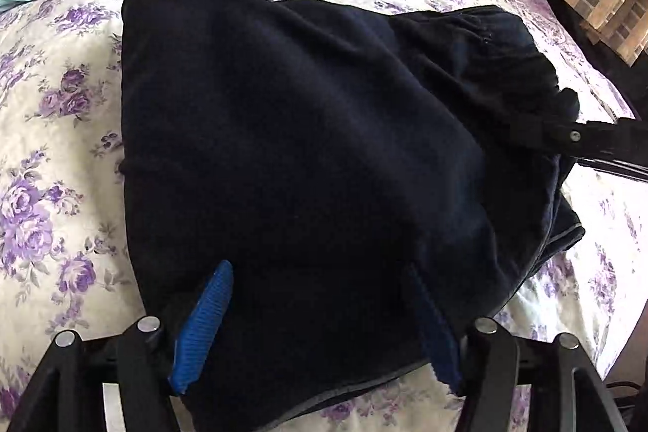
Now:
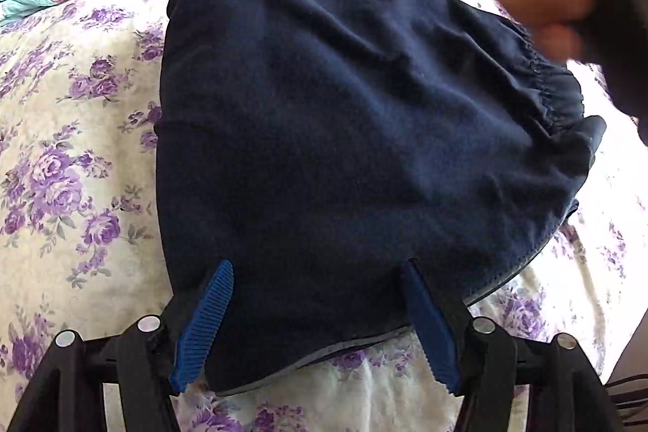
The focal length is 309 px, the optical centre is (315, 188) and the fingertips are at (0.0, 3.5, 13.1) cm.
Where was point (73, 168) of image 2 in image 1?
[43, 204]
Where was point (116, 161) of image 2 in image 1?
[88, 194]
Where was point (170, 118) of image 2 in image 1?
[133, 147]
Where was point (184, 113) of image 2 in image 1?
[147, 141]
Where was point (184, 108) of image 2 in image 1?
[147, 135]
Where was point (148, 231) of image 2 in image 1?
[126, 277]
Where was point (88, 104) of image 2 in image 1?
[58, 124]
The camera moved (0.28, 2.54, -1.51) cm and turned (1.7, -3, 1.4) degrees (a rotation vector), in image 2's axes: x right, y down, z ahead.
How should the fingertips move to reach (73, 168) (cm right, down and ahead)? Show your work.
Same point in image 1: (43, 204)
Lens distortion: too large to triangulate
Depth by eye ≈ 13.3 cm
Right of the camera ≈ -13.5 cm
Down from the camera ≈ -1.1 cm
Offset = (right, down, depth) − fingertips = (-13.5, -1.1, 13.3) − (0.0, 3.5, 13.1) = (-13.5, -4.6, 0.2) cm
Would closing now pinch that exact spot? no
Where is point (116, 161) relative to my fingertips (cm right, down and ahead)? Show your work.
Same point in image 1: (88, 194)
Lens distortion: too large to triangulate
Depth by eye ≈ 14.7 cm
Right of the camera ≈ -11.2 cm
Down from the camera ≈ -1.5 cm
Offset = (right, down, depth) − fingertips = (-11.2, -1.5, 14.7) − (0.0, 3.5, 13.1) = (-11.2, -5.0, 1.6) cm
Would closing now pinch that exact spot? no
